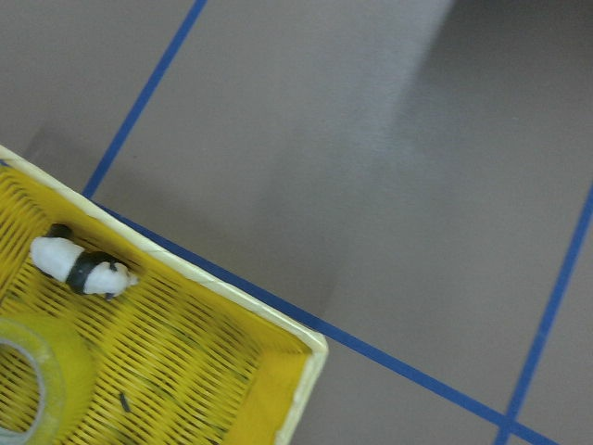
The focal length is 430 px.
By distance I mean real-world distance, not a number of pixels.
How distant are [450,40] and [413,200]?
0.161 metres

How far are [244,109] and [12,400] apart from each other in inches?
12.18

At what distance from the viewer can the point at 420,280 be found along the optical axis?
372 mm

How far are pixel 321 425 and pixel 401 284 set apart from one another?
0.447 feet

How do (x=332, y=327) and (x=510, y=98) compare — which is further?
(x=510, y=98)

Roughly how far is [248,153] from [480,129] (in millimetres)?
213

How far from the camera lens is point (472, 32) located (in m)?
0.407

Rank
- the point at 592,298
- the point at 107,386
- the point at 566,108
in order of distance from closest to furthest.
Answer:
the point at 107,386
the point at 592,298
the point at 566,108

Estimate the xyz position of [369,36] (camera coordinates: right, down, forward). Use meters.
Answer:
(0.069, -0.175, 0.405)

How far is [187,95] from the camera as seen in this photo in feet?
1.293

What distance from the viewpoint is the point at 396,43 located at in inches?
15.91

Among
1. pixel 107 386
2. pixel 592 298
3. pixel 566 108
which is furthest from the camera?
pixel 566 108

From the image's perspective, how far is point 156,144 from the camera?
387mm

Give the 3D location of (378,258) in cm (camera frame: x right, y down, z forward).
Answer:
(7.2, 3.3, 37.5)

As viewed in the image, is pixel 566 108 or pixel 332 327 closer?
pixel 332 327

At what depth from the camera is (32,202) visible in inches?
13.15

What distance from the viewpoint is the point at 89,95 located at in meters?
0.393

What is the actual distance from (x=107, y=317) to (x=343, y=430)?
0.713 feet

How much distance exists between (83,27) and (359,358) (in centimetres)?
39.5

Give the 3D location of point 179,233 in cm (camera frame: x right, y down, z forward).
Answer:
(-10.3, 1.1, 37.5)

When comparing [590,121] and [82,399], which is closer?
[82,399]

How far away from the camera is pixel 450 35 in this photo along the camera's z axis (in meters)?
0.406

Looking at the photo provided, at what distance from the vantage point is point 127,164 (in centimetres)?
38.4
